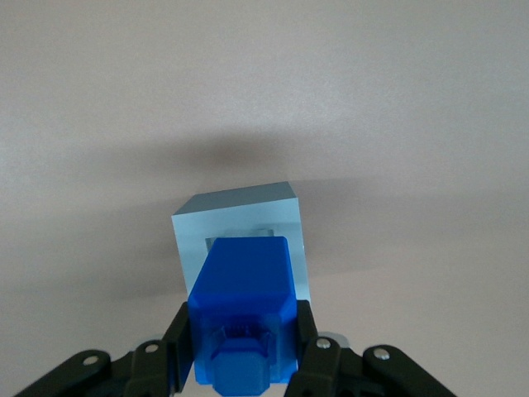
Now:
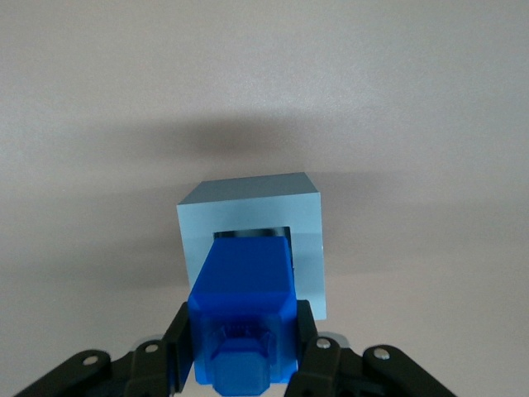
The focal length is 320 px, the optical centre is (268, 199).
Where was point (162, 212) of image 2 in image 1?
[159, 225]
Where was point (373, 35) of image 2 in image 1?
[340, 56]
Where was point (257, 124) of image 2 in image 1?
[242, 140]
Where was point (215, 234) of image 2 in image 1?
[207, 240]
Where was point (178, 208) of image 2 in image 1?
[173, 218]
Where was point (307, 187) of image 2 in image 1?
[288, 194]
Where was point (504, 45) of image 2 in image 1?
[457, 60]
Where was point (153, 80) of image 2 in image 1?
[146, 106]
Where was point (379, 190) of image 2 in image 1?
[357, 194]
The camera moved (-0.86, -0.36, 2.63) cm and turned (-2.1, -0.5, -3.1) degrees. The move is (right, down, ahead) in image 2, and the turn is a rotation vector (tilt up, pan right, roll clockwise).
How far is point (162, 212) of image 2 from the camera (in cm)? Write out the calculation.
Same point in image 1: (159, 225)
Lens distortion: small
With the camera's turn undone = (159, 225) rotated by (2.1, 0.5, 3.1) degrees = (161, 207)
Disparity in y = 207 − 212 = -5 px, too small to triangulate
Estimated depth ≈ 28.1 cm
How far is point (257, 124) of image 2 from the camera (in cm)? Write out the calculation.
Same point in image 1: (242, 140)
Lens distortion: small
With the camera's turn undone = (242, 140) rotated by (2.1, 0.5, 3.1) degrees = (248, 127)
Disparity in x = 248 − 257 = -9 px, too small to triangulate
Estimated depth ≈ 26.3 cm
